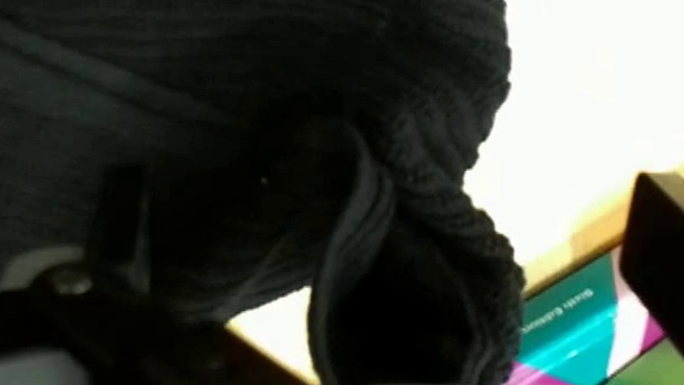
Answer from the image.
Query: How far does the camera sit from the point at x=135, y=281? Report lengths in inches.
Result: Around 5.0 in.
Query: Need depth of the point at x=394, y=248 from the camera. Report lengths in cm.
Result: Around 20.3 cm.
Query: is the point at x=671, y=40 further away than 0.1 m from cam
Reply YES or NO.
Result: YES.
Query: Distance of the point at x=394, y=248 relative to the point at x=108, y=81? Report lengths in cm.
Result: Around 7.6 cm.
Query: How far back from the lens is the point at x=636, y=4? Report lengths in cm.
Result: Around 25.2 cm.
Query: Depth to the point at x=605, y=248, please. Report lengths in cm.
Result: Around 28.8 cm.
